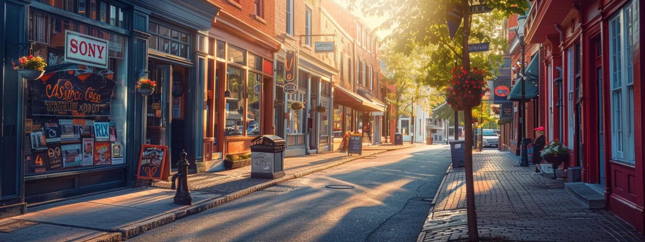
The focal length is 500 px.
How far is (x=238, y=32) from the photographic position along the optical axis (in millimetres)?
15266

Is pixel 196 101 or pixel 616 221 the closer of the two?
pixel 616 221

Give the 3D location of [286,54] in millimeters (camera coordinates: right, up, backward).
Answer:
(-1394, 2550, -19250)

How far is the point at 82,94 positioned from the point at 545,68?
13.2 m

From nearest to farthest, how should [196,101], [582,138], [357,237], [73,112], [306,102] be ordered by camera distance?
[357,237] < [73,112] < [582,138] < [196,101] < [306,102]

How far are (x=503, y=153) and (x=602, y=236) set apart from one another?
70.3 feet

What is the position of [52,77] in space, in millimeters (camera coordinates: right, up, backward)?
(-4400, 706, -8211)

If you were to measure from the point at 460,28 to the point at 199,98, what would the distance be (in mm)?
7963

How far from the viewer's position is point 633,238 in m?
6.13

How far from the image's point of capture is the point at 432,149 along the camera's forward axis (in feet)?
109

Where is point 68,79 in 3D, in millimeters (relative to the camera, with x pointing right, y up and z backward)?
(-4286, 697, -8492)

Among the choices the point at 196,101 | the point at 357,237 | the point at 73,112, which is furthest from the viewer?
the point at 196,101

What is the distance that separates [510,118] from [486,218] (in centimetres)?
2040

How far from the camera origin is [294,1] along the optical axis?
69.9 ft

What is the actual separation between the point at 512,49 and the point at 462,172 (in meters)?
14.7

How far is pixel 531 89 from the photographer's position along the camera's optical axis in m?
19.6

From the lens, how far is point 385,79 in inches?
1721

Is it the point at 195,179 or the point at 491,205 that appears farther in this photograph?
the point at 195,179

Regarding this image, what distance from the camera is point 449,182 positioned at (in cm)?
1264

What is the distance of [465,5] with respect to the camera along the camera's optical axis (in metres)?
6.33

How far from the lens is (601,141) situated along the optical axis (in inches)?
385

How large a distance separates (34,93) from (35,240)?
3.03 meters

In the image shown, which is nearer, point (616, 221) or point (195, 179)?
point (616, 221)
